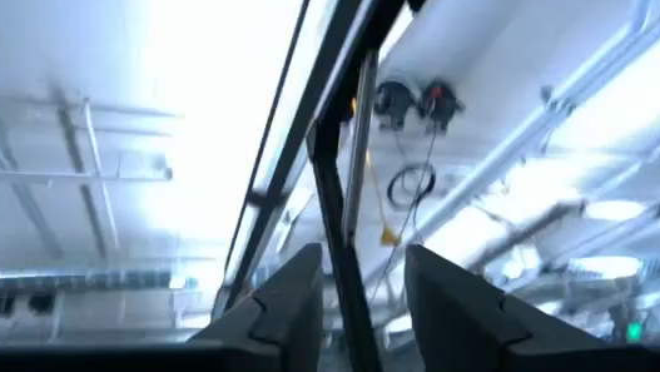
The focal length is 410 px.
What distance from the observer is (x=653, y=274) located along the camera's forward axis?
4274 millimetres

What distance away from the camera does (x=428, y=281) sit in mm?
86

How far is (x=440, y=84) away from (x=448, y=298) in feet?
7.839

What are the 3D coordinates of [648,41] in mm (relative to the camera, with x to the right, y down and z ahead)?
(1710, -774, 2184)

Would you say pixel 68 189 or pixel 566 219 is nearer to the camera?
pixel 68 189

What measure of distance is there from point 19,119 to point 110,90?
570 mm

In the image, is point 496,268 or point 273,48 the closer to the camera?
point 273,48

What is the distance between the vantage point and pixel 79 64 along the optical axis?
1.921 m

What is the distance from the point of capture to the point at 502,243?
145.94 inches

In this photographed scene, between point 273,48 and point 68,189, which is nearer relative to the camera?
point 273,48

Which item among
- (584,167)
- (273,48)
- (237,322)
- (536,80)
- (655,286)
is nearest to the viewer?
(237,322)

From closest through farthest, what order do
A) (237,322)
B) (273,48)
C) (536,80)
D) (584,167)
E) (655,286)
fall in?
(237,322)
(273,48)
(536,80)
(584,167)
(655,286)

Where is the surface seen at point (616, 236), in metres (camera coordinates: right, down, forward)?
(2.618, 0.458, 3.667)

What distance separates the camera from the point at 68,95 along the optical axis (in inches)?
81.25

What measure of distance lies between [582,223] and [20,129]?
4.212 m

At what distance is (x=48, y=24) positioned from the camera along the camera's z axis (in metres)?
1.742

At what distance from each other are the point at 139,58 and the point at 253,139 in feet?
2.508

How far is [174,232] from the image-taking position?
3.175 metres

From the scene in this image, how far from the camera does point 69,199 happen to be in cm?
275.1

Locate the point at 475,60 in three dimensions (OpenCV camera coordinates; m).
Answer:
(0.785, -0.676, 2.206)

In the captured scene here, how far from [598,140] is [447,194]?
1.081m

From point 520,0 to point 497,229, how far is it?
2.091m

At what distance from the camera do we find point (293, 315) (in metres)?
0.067
